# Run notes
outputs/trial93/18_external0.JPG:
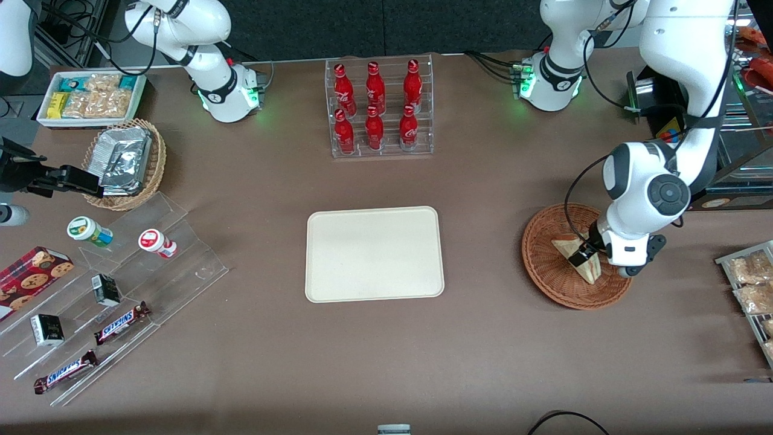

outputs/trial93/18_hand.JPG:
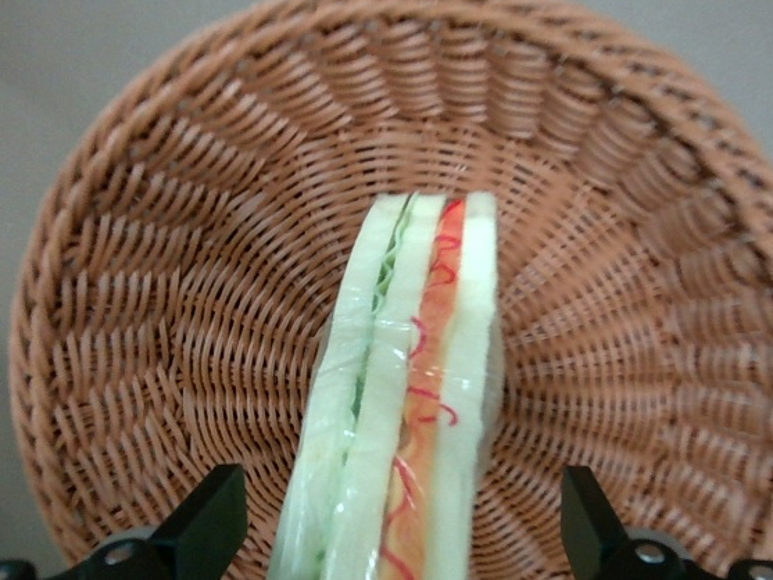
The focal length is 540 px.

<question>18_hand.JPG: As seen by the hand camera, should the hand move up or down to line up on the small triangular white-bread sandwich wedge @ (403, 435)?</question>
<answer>up</answer>
